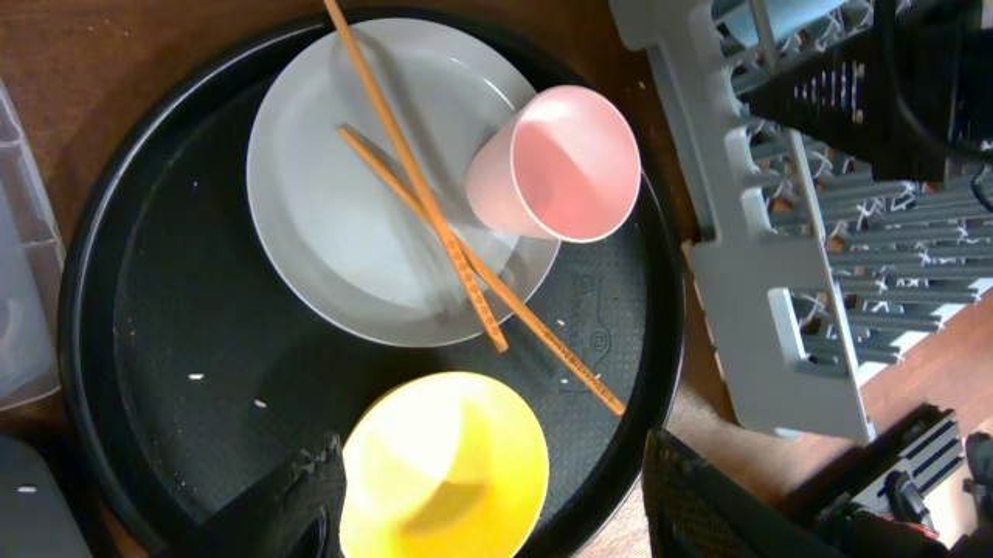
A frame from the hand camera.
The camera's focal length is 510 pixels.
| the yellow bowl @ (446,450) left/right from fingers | left 3.1 centimeters |
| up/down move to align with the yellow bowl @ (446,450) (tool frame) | down 16.0 centimeters |
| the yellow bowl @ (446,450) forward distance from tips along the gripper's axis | 16.3 centimeters |
